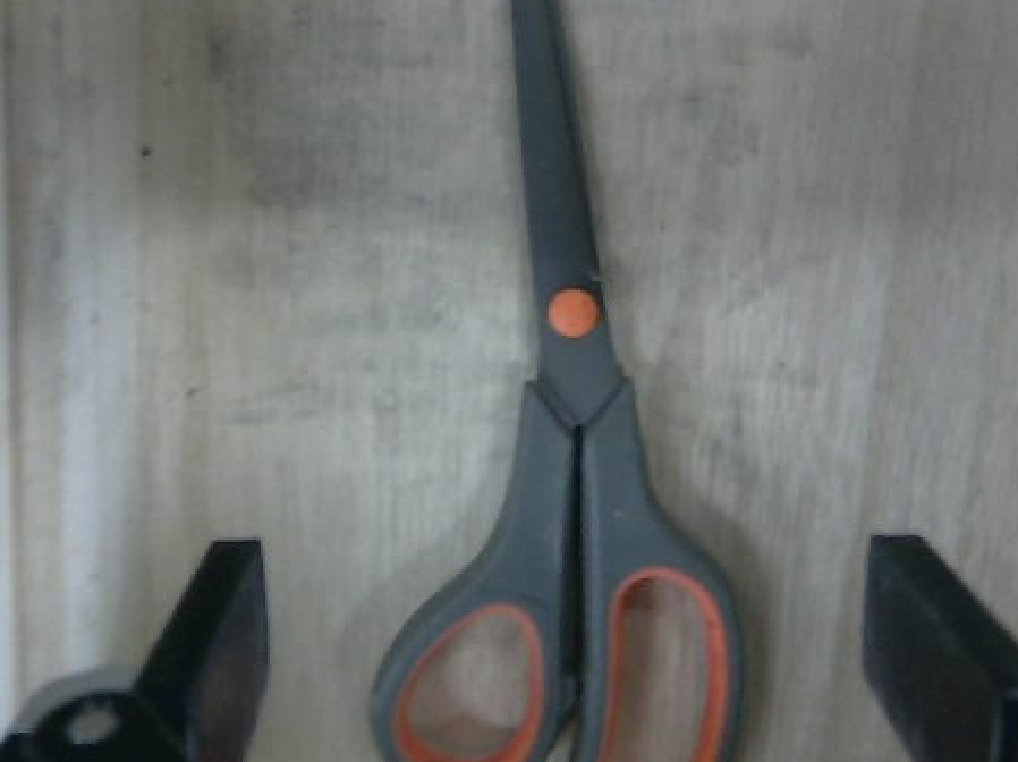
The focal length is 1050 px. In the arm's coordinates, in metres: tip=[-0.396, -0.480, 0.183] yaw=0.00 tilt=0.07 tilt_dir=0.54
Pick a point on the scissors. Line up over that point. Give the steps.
Scissors: pixel (579, 543)
Spot straight below the gripper: (532, 562)
Error right in the image ≈ 0.009 m
Error up in the image ≈ 0.003 m
Image right, in the arm's axes = (cos(yaw), sin(yaw)) = (cos(0.00), sin(0.00)) = (1.000, 0.000)
Image up, in the arm's axes = (-sin(yaw), cos(yaw)) = (0.000, 1.000)
Move = error right * image right + error up * image up = 0.009 * (1.000, 0.000) + 0.003 * (0.000, 1.000) = (0.009, 0.003) m
Target = tip + move = (-0.396, -0.480) + (0.009, 0.003) = (-0.387, -0.477) m
Length of the move = sqrt(0.009^2 + 0.003^2) = 0.009 m
Lined up already (within 0.02 m)? 0.009 < 0.02, so yes
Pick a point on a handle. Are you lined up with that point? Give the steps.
Handle: pixel (513, 583)
Spot straight below the gripper: (532, 562)
Error right in the image ≈ -0.004 m
Error up in the image ≈ -0.004 m
Image right, in the arm's axes = (cos(yaw), sin(yaw)) = (cos(0.00), sin(0.00)) = (1.000, 0.000)
Image up, in the arm's axes = (-sin(yaw), cos(yaw)) = (0.000, 1.000)
Move = error right * image right + error up * image up = -0.004 * (1.000, 0.000) + (-0.004) * (0.000, 1.000) = (-0.004, -0.004) m
Target = tip + move = (-0.396, -0.480) + (-0.004, -0.004) = (-0.400, -0.484) m
Length of the move = sqrt((-0.004)^2 + (-0.004)^2) = 0.006 m
Lined up (within 0.02 m)? 0.006 < 0.02, so yes
